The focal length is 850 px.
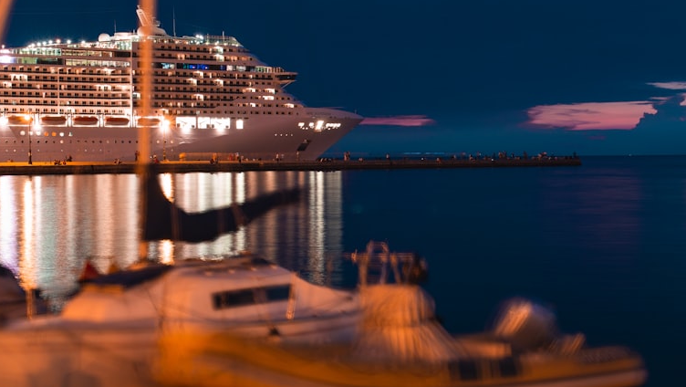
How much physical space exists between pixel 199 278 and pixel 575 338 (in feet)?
16.9

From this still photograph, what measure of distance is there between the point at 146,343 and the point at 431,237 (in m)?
24.8

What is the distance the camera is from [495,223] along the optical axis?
4014 centimetres

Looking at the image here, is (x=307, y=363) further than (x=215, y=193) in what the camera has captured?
No

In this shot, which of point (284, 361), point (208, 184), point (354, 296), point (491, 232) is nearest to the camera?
point (284, 361)

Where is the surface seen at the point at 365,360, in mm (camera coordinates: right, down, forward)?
(258, 1921, 9824)

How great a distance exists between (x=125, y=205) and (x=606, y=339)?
109ft

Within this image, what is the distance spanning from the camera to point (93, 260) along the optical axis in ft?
82.5

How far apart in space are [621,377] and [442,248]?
1901 centimetres

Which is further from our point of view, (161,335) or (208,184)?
(208,184)

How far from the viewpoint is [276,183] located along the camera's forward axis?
65.3 metres

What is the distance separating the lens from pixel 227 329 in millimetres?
10258

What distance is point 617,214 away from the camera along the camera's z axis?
146ft

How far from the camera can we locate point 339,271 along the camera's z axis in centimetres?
2290

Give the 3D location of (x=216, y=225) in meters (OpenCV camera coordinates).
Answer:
(-1.96, 0.50, 13.23)

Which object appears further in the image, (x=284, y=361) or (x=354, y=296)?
(x=354, y=296)

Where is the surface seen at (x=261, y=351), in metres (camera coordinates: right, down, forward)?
(-0.89, 1.73, 9.28)

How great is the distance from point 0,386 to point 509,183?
234 feet

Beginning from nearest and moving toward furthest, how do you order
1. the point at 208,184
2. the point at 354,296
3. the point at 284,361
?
the point at 284,361 < the point at 354,296 < the point at 208,184

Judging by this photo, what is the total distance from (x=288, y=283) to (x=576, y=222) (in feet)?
102

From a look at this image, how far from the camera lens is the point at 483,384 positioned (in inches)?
393

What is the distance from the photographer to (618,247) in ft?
98.9

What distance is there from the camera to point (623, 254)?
93.2 ft
